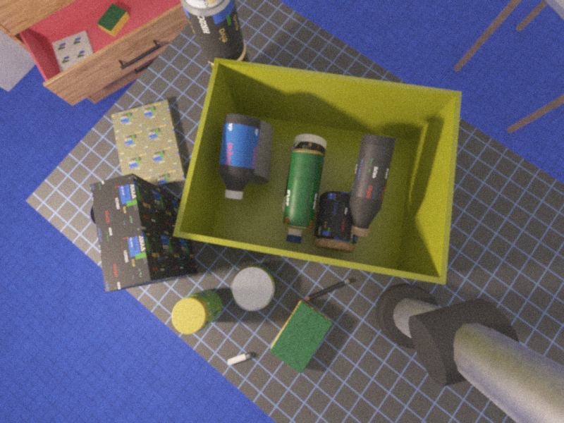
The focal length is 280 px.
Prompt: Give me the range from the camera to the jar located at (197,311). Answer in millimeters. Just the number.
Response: 467

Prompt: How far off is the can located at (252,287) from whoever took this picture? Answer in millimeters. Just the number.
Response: 538

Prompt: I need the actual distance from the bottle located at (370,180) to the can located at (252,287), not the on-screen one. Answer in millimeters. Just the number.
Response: 290

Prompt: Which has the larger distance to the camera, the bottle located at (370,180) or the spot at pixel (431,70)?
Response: spot at pixel (431,70)

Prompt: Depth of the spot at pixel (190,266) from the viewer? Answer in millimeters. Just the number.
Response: 550

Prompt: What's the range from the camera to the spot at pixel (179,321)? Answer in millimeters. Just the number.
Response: 465

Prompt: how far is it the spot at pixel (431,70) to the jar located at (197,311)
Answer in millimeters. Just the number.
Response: 1502

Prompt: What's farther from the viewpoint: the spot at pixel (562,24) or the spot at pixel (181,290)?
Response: spot at pixel (562,24)

